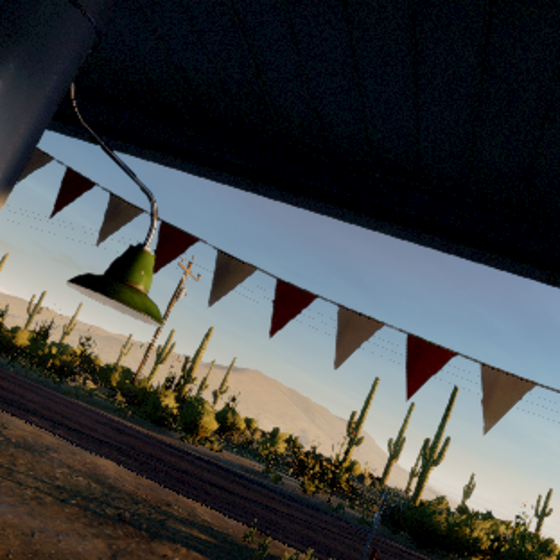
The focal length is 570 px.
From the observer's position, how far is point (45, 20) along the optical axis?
1.97 m

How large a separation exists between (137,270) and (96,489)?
27.4 ft

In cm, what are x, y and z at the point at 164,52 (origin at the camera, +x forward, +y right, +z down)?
(385, -72, -141)

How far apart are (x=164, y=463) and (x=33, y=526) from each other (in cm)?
863

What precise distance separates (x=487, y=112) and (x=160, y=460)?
14.8m

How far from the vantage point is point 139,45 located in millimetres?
3905

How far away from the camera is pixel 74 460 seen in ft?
38.0

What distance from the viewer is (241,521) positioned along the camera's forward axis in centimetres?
1153

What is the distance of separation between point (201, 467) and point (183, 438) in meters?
6.96

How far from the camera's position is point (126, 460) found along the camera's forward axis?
13563 mm

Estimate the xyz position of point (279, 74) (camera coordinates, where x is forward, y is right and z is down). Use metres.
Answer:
(3.49, 0.01, -1.18)

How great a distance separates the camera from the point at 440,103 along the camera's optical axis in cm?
306

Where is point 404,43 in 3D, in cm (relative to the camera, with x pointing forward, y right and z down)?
(279, 60, -110)

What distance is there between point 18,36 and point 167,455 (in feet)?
56.2

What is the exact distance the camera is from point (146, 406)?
26.7 metres

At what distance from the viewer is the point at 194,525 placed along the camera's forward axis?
10.0 metres

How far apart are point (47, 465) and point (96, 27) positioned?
32.2 ft

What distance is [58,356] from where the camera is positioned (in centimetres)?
2856
